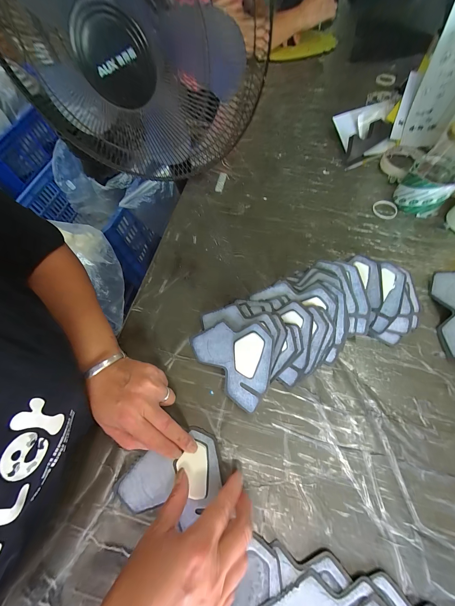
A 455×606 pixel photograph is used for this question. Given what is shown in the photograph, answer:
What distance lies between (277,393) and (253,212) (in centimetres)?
33.2

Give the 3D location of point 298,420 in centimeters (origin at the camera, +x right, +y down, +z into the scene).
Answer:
(9.0, 15.0, 28.7)

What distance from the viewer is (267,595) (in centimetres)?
21.8

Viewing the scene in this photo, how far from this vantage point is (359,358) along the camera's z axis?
316 mm

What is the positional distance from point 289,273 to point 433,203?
0.934 ft

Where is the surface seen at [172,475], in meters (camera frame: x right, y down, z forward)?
(-0.065, 0.205, 0.267)

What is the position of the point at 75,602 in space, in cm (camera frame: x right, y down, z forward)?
(-15.3, 30.0, 22.6)

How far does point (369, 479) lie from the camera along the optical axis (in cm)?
25.4

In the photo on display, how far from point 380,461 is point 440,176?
1.529 feet

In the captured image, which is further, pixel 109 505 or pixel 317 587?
pixel 109 505

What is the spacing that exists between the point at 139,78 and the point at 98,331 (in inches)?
12.75

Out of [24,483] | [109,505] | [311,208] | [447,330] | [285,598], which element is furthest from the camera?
[311,208]

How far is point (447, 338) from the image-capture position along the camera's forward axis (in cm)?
31.2

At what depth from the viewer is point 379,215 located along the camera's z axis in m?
0.422

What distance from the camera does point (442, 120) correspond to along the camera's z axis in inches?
18.38

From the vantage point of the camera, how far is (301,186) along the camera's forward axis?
1.534ft

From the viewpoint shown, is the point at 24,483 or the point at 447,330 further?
the point at 447,330

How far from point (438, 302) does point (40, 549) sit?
1.925 feet

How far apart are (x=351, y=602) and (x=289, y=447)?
5.11 inches

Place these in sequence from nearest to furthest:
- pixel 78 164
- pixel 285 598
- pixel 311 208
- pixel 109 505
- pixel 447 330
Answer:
pixel 285 598 → pixel 109 505 → pixel 447 330 → pixel 311 208 → pixel 78 164

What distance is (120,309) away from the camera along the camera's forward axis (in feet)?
2.012

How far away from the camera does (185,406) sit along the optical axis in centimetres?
29.9

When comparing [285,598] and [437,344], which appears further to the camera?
[437,344]
